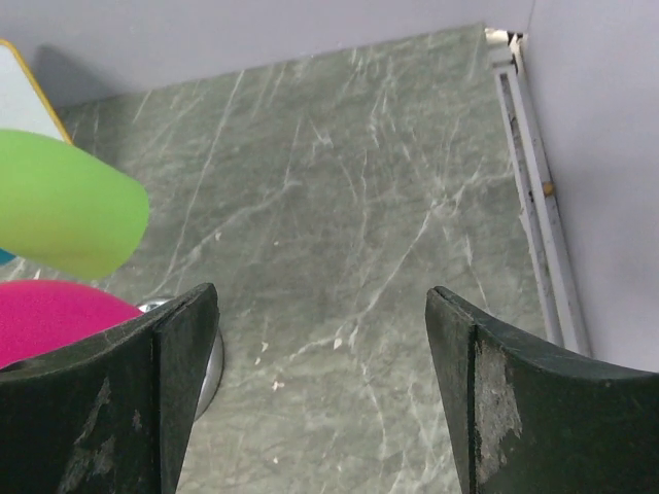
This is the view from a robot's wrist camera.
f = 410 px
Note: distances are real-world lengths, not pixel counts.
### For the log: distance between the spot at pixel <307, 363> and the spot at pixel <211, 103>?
about 38.2 cm

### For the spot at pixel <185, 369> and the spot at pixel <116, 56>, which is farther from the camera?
the spot at pixel <116, 56>

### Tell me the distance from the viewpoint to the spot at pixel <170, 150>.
about 54.9 cm

